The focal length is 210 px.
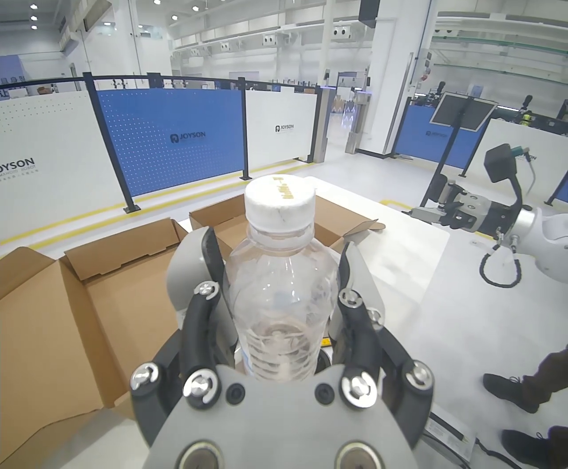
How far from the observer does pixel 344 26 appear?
12.992 ft

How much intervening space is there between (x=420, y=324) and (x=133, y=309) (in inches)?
56.93

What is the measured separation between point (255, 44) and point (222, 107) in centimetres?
316.3

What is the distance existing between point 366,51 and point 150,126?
448.5 centimetres

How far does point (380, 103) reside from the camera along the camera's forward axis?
156.24 inches

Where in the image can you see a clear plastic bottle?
(280, 288)

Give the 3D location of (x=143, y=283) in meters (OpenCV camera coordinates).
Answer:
(-0.275, 0.079, 0.417)

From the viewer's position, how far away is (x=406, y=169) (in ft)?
12.829

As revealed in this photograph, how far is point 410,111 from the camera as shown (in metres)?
3.980

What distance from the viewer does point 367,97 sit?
4.053m

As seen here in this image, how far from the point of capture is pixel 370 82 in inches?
152.97

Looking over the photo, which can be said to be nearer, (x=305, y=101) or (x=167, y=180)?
(x=167, y=180)

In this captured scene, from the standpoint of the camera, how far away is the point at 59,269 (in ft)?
1.127

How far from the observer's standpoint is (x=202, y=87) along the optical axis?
232.8cm

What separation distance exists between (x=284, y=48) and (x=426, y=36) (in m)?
2.811

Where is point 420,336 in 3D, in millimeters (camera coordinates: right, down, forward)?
(789, 521, 1170)

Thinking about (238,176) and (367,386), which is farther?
(238,176)

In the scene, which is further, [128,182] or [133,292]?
[128,182]
